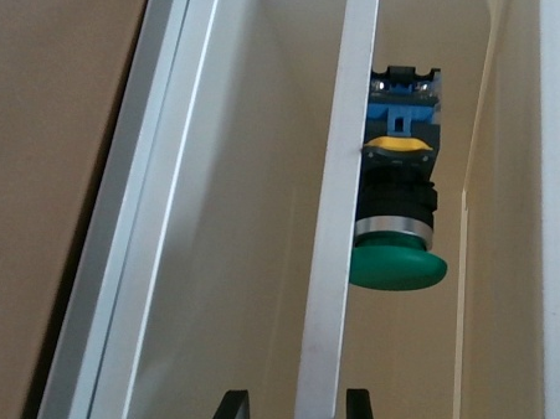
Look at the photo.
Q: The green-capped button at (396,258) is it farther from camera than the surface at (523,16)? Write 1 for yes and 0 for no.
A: 0
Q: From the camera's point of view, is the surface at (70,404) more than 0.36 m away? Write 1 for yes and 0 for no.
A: 0
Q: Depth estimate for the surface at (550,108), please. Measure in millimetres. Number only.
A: 139
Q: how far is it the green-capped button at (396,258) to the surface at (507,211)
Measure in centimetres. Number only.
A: 6.2
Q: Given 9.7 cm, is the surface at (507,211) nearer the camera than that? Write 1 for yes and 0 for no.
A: 0
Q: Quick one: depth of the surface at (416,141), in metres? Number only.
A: 0.157
